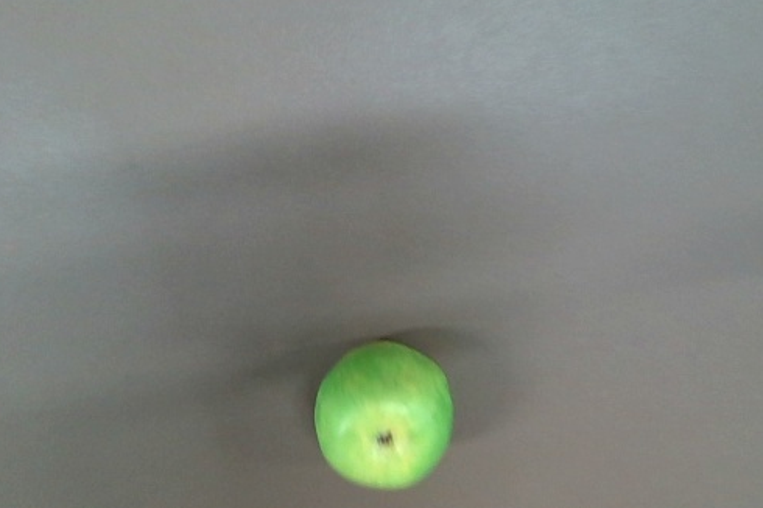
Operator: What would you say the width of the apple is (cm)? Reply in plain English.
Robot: Approximately 7.5 centimeters.
